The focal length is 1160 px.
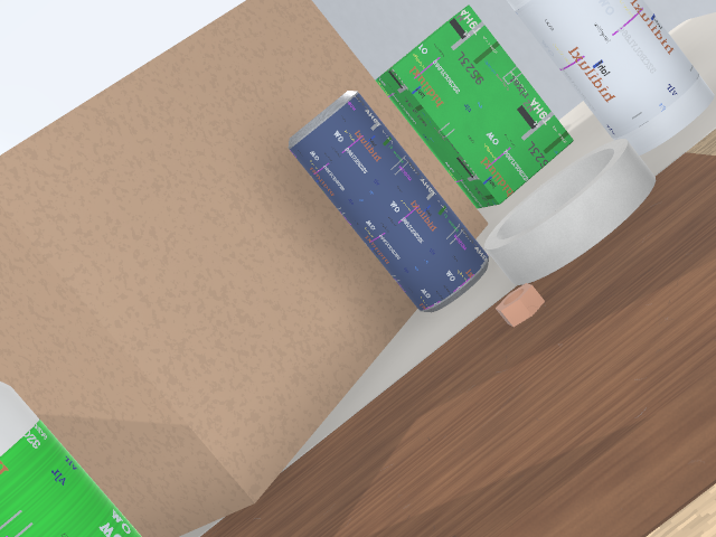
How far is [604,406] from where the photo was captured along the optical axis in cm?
38.9

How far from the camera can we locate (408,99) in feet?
2.771

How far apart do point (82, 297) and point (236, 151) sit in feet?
0.496

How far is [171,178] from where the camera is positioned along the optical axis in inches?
25.51

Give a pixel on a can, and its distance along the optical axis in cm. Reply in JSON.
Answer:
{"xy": [389, 203], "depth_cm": 66.5}

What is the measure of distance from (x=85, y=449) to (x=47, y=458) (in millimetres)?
186

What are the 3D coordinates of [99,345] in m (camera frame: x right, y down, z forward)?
(-0.133, 0.039, 0.593)

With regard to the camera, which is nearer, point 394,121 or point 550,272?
point 550,272

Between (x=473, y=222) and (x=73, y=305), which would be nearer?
(x=73, y=305)

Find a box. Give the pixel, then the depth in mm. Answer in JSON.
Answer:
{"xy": [474, 110], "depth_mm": 840}

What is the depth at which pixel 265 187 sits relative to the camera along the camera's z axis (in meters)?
0.691

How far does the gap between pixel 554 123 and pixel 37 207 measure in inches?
16.32

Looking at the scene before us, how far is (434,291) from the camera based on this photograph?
2.217 feet

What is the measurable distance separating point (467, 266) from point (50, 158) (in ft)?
0.796

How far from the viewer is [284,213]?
692 mm

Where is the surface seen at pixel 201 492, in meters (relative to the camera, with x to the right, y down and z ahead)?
(-0.083, 0.120, 0.617)

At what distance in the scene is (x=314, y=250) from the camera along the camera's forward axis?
27.39 inches

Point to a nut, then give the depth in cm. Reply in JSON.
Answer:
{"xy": [520, 304], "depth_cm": 54.1}

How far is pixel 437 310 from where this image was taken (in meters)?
0.687
